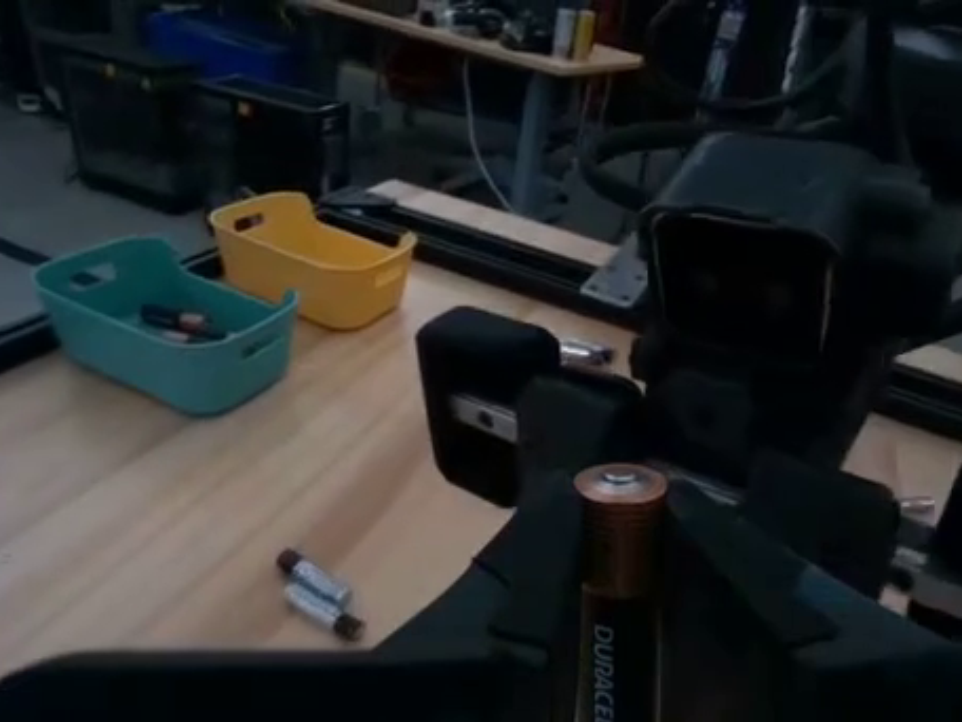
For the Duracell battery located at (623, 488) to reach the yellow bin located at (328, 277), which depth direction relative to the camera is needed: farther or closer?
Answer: farther
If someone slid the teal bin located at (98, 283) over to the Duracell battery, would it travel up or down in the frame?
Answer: down
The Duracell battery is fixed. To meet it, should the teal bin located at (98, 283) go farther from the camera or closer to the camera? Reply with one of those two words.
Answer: closer
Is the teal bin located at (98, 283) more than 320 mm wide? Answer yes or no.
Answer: No.
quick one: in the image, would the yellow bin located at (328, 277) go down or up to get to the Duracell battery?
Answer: down
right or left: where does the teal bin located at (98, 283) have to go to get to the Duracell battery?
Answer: right
